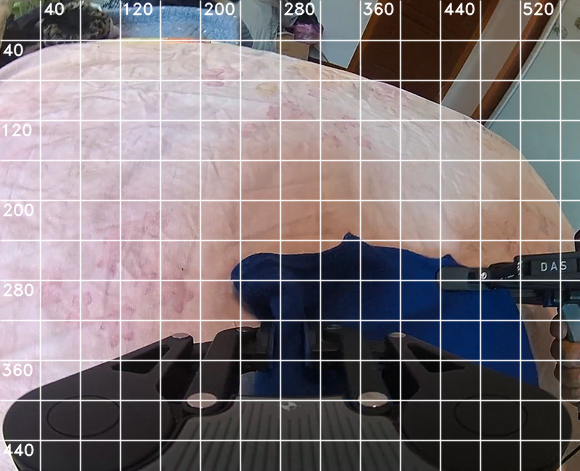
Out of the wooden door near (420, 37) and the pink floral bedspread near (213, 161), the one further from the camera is the wooden door.
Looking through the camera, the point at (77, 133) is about 0.196 m away.
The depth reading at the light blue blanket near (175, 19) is 0.491 m.
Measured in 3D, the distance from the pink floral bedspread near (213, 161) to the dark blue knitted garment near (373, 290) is 0.153 m.
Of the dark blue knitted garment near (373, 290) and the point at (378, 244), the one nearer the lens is the dark blue knitted garment near (373, 290).
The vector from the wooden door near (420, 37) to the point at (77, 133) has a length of 2.272 m.
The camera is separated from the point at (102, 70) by 0.260 m.
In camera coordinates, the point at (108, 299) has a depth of 0.137 m.
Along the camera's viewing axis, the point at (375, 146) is 0.315 m out.
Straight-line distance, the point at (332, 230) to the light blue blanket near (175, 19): 0.633 m.
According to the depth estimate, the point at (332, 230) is 0.216 m from the camera.
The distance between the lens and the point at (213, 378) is 0.067 m.
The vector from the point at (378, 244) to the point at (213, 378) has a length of 0.181 m.
